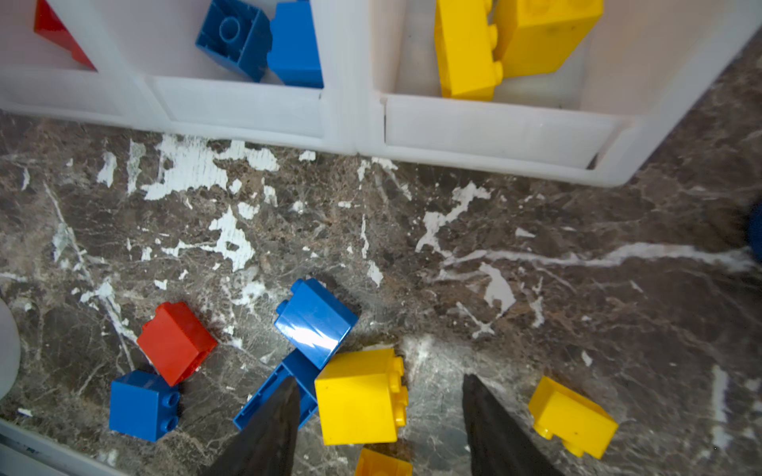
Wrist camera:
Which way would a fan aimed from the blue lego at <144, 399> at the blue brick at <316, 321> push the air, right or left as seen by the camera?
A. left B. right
B
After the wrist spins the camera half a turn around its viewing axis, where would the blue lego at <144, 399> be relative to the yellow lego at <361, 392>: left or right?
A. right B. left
A
